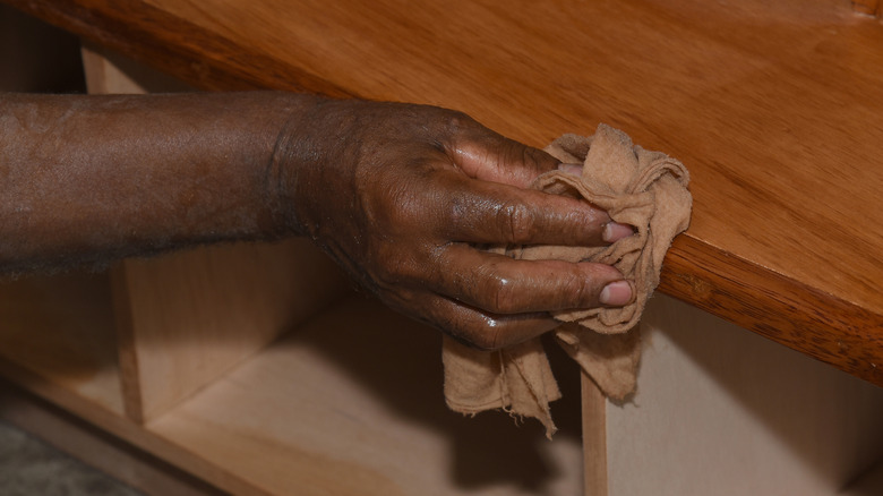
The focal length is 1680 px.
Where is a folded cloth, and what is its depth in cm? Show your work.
Position in the image: (594, 328)
Opposite edges: (511, 412), (658, 152)
Size in pixels = √((658 − 511)² + (412 − 152)²) = 299 px
True size ≈ 14.5 cm
Depth = focal length × true size / size in pixels = 1680 × 14.5 / 299 = 81.5 cm
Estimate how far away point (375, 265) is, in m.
0.843
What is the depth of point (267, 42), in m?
0.969
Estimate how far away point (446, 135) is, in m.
0.837
